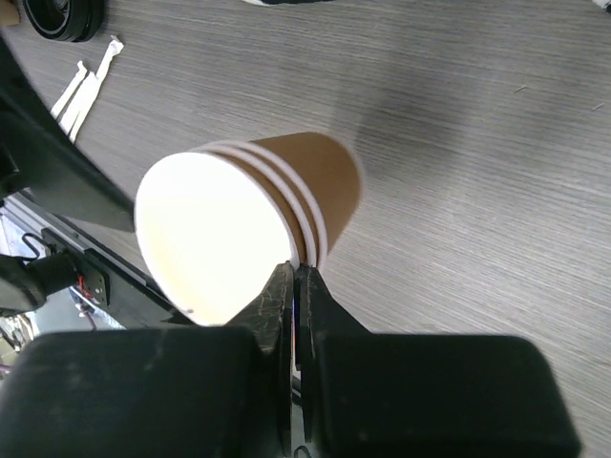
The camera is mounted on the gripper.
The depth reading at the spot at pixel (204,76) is 0.35 metres.
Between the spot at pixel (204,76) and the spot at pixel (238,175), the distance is 0.25 metres.
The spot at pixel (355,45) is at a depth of 0.26 metres.
